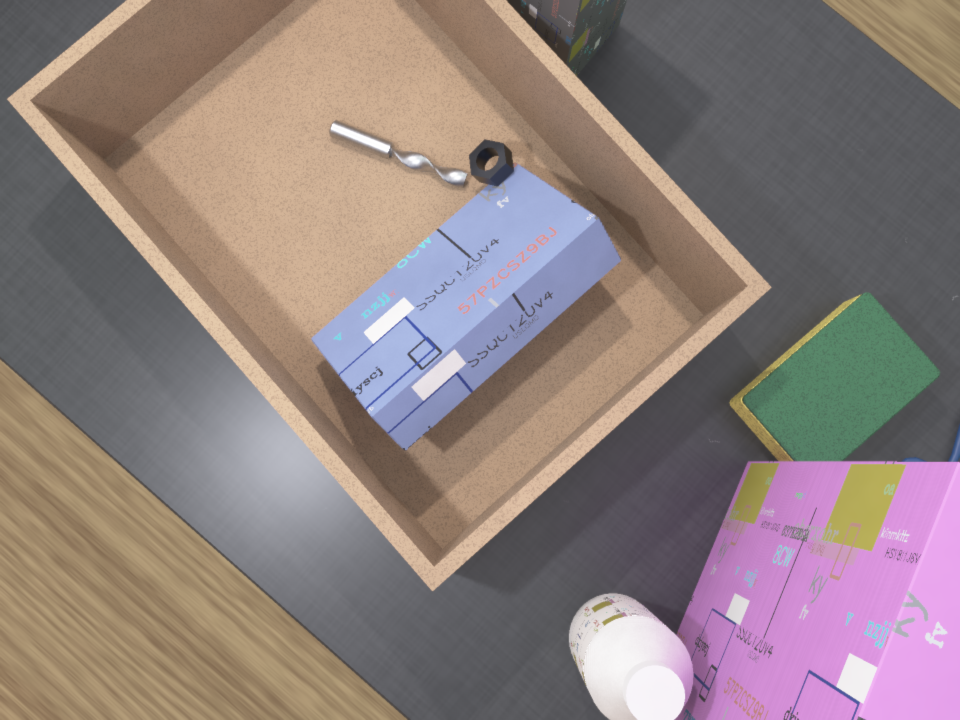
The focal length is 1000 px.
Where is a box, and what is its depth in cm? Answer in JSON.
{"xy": [465, 302], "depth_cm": 61.6}
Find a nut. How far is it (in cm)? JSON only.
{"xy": [484, 157], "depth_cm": 67.3}
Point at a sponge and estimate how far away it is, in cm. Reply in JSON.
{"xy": [835, 385], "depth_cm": 65.4}
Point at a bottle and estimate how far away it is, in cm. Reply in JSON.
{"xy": [630, 660], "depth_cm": 53.7}
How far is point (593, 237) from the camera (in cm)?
61.2
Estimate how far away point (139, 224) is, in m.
0.593
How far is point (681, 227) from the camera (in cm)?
60.1
